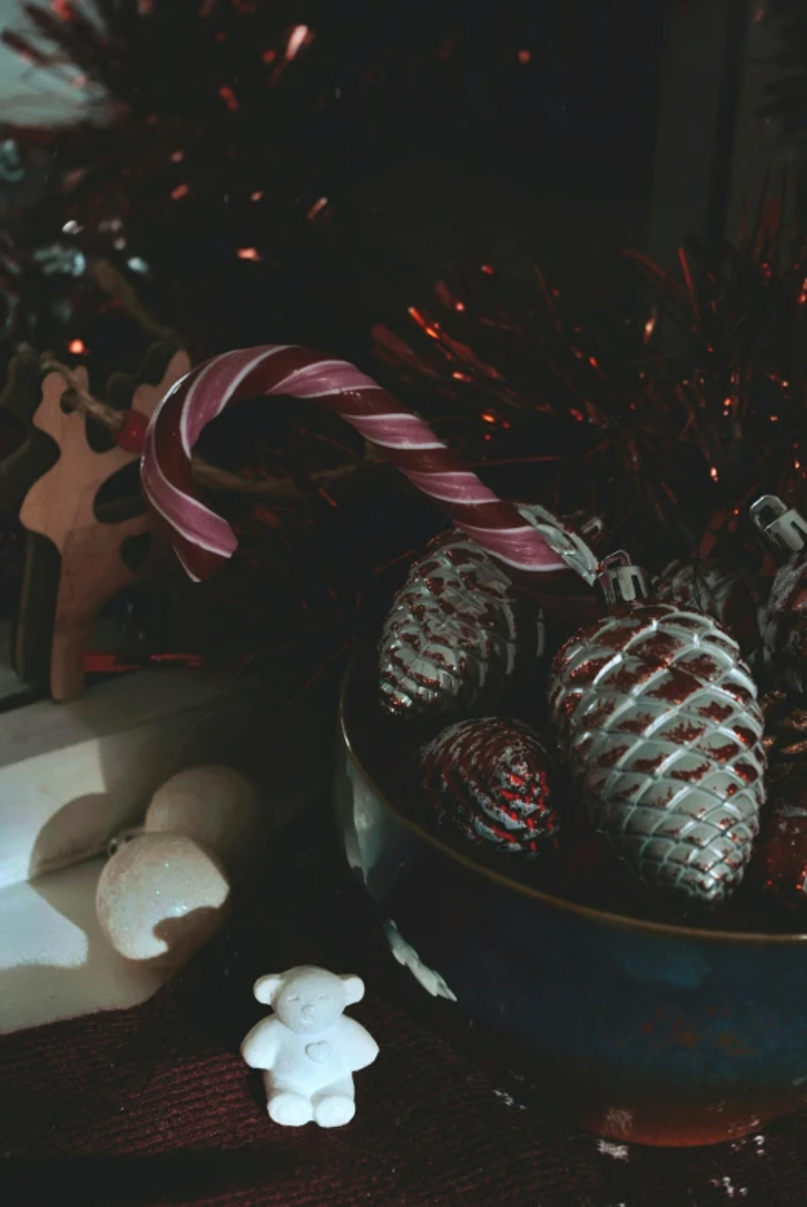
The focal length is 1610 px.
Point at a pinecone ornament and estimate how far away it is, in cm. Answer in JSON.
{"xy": [664, 744], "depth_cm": 36.2}
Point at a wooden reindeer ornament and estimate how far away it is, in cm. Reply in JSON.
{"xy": [81, 520], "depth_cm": 53.1}
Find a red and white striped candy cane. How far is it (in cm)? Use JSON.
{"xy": [355, 409], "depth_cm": 41.0}
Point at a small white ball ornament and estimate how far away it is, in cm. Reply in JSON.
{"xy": [161, 897], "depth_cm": 44.1}
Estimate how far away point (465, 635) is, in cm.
41.8
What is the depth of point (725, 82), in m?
0.547
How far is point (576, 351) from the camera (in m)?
0.495
